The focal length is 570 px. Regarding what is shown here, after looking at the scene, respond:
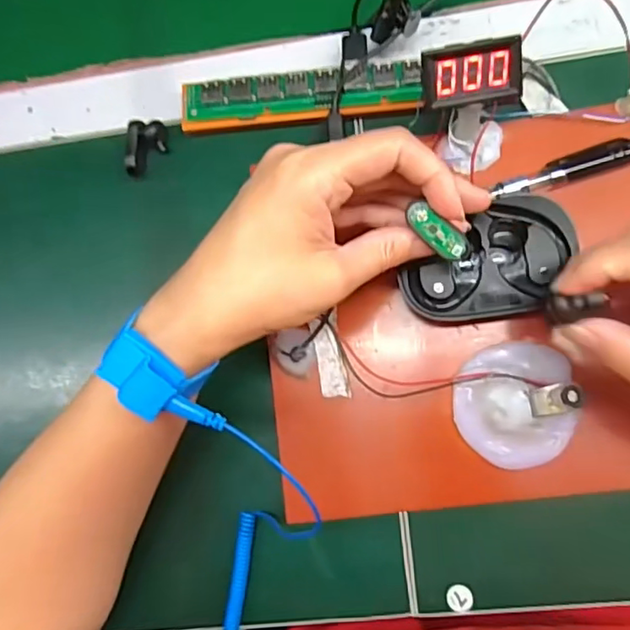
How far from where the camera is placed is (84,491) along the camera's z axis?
261mm

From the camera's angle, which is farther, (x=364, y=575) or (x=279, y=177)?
(x=364, y=575)

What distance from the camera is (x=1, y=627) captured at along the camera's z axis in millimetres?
261

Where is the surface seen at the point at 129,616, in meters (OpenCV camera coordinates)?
(-0.100, 0.164, 0.325)

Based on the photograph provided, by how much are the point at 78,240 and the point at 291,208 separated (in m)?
0.204

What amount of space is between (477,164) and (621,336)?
0.126 meters

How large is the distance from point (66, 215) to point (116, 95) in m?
0.083

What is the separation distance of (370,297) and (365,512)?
11.6 cm

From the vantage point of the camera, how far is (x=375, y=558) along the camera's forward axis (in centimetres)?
31.6

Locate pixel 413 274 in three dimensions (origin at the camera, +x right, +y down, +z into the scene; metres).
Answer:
(0.050, -0.021, 0.288)

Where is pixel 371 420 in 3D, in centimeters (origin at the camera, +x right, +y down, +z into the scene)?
(3.1, 5.7, 31.2)

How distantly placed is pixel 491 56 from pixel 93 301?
0.881ft

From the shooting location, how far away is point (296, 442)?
315 millimetres

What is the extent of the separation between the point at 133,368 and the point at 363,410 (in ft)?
0.421

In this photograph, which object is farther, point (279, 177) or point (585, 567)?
point (585, 567)

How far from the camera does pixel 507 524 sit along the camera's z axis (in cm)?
30.7

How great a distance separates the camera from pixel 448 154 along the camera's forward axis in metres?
0.313

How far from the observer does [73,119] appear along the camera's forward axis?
1.235 feet

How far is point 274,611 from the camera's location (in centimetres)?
32.2

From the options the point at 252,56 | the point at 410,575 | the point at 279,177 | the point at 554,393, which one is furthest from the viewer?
the point at 252,56

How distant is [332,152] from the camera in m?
0.225

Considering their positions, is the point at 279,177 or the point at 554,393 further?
the point at 554,393

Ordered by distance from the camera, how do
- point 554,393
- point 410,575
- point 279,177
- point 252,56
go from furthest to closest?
point 252,56, point 410,575, point 554,393, point 279,177
